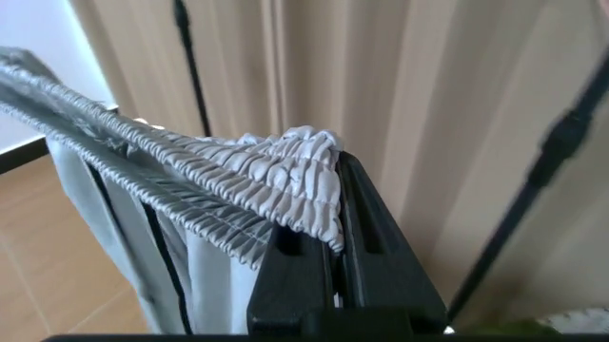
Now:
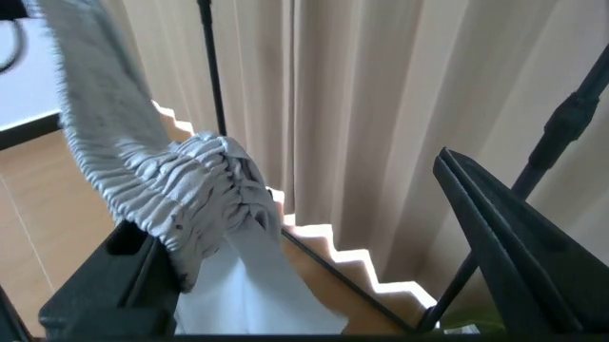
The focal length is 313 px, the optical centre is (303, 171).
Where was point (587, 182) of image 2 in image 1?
[584, 187]
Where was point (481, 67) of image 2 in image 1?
[469, 77]
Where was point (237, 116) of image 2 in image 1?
[225, 132]
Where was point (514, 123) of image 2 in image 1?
[506, 130]
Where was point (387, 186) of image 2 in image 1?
[382, 197]
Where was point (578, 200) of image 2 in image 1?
[575, 205]
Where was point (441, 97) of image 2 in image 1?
[430, 107]
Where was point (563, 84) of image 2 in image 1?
[553, 91]
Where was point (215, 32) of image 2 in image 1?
[196, 51]
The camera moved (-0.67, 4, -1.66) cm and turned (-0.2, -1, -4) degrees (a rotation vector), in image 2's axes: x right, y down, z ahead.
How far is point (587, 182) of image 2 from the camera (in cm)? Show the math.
In image 1: (584, 187)
Lens distortion: small
With the camera's turn undone = (584, 187) rotated by (0.2, 1, 4) degrees = (592, 206)
Disparity in y = 206 − 182 = 24 px
Pixels from centre = 206 − 171 = 35 px
Depth = (focal length × move down − pixels from centre × move ahead) ÷ disparity = (313 × 4 − 35 × (-1.66)) ÷ 24 = (1252 − (-58.1)) ÷ 24 = 1310.1 ÷ 24 = 54.6 cm
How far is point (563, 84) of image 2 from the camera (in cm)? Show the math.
In image 1: (553, 91)
Lens distortion: small
With the camera's turn undone = (553, 91) rotated by (0.2, 1, 4) degrees = (567, 107)
Disparity in y = 107 − 84 = 23 px
Pixels from centre = 107 − 171 = -64 px
Depth = (focal length × move down − pixels from centre × move ahead) ÷ disparity = (313 × 4 − (-64) × (-1.66)) ÷ 23 = (1252 − 106.24) ÷ 23 = 1145.76 ÷ 23 = 49.8 cm
